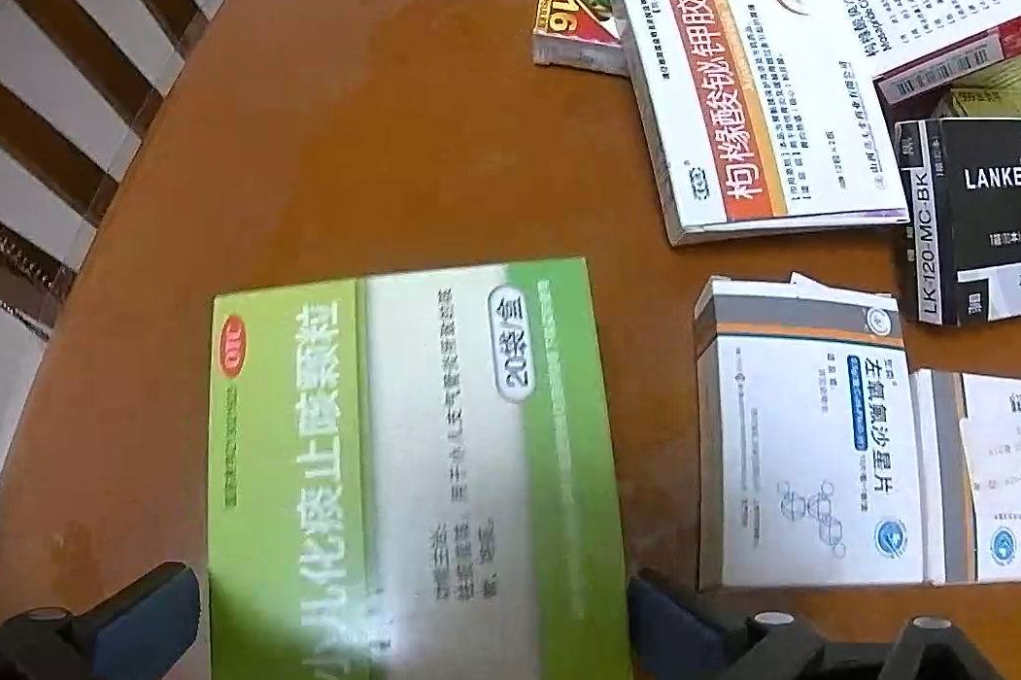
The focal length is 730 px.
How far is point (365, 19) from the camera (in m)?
0.25
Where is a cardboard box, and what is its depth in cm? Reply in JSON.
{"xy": [415, 531], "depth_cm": 14.3}
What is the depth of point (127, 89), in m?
0.46
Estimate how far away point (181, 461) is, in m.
0.21
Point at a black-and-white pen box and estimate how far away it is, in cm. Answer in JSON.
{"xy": [1008, 186], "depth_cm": 16.0}
